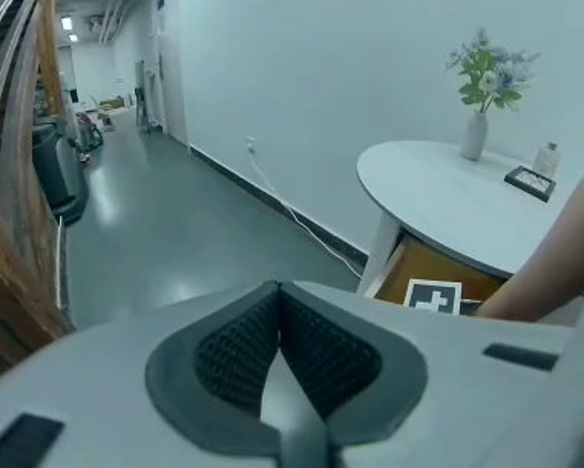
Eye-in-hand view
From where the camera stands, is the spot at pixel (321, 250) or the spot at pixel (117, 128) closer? spot at pixel (321, 250)
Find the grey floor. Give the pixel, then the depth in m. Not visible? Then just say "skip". (193, 227), 1.39m
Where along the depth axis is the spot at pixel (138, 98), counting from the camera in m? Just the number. 2.49
